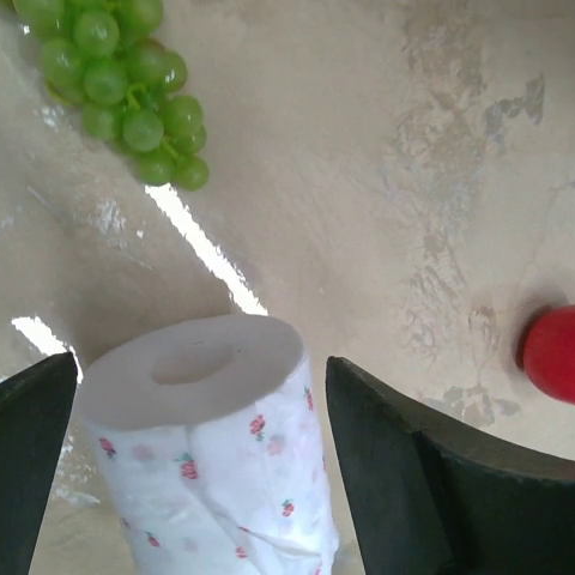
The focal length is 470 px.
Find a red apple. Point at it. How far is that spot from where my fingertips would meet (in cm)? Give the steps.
Where the fingertips would meet: at (198, 368), depth: about 14.8 cm
Red apple: at (561, 346), depth: about 33.5 cm
Ahead = object depth - fingertip depth = 33.5 - 14.8 = 18.7 cm
Right of the fingertips: about 25.3 cm
Down from the fingertips: about 1.6 cm
Distance = sqrt(ahead^2 + right^2 + down^2) = sqrt(18.7^2 + 25.3^2 + 1.6^2) = 31.5 cm
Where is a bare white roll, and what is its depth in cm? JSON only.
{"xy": [197, 412], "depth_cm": 17.4}
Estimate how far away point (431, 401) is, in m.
0.358
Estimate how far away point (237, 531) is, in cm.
18.2
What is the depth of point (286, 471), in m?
0.188
